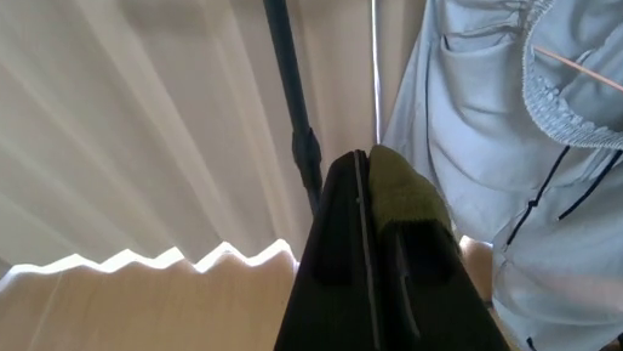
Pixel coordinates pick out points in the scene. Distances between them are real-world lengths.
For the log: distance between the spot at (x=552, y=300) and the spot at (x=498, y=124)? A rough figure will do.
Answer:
Somewhere around 0.30 meters.
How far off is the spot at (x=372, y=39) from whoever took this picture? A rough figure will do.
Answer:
0.71 meters from the camera.
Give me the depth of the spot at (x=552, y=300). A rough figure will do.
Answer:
0.59 meters from the camera.
